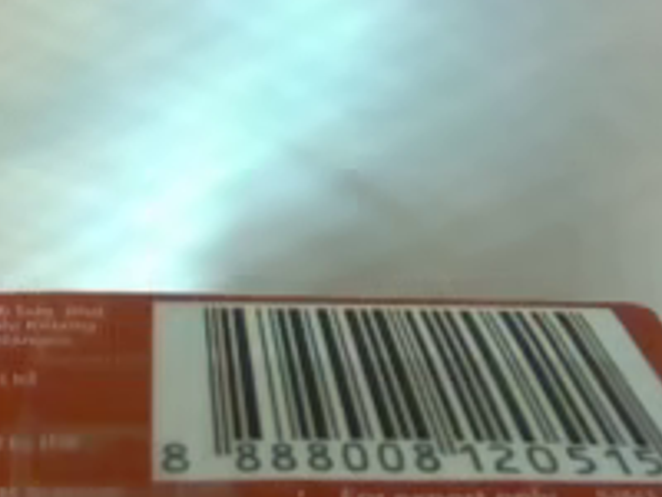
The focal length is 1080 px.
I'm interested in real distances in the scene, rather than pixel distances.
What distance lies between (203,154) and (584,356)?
15.9cm

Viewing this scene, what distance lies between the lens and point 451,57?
23.0 cm

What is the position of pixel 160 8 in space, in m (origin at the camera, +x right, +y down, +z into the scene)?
(-0.037, -0.050, 0.229)

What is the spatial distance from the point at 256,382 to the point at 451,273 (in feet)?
0.532

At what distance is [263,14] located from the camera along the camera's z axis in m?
0.229

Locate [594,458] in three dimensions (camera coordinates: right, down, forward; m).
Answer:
(0.015, 0.013, 0.067)

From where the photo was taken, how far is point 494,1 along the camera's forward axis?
22.9 centimetres

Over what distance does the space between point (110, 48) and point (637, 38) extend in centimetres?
10.6

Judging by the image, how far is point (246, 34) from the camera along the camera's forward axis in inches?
9.03

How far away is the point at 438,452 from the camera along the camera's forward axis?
0.216ft

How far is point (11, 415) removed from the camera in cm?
6.6

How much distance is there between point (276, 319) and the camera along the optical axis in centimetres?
8.1

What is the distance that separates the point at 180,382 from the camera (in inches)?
2.82

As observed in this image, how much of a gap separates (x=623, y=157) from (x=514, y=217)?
24 millimetres

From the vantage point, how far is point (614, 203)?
0.231 metres

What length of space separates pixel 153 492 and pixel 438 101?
0.178 m

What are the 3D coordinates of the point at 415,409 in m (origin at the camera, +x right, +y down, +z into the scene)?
(0.005, 0.010, 0.070)
